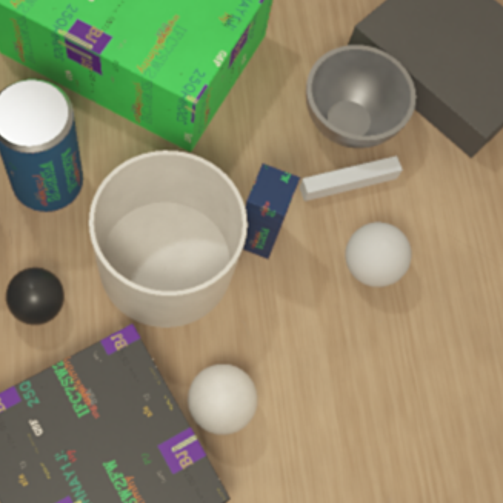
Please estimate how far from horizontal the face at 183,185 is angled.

89°.

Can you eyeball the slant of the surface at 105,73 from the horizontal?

90°.

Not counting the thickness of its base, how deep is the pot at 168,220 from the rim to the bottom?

0.089m.

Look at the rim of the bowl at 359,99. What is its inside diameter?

0.092m.

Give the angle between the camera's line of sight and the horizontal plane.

67°.

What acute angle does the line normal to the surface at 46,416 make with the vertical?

0°.

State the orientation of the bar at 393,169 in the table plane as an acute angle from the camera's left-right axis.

18°.

